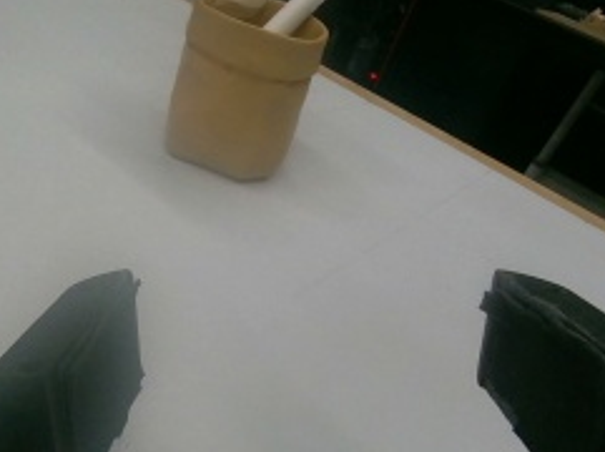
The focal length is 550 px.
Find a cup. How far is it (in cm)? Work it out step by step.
Position in the image: (239, 96)
Edges: (180, 67), (302, 103)
Size in the image = sqrt((302 - 180)**2 + (103 - 67)**2) = 127 px
Real size ~ 6.2 cm
Distance from the camera = focal length * real size / size in the image = 550 * 6.2 / 127 = 26.9 cm
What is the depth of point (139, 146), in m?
0.287
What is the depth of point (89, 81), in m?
0.331
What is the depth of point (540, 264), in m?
0.325
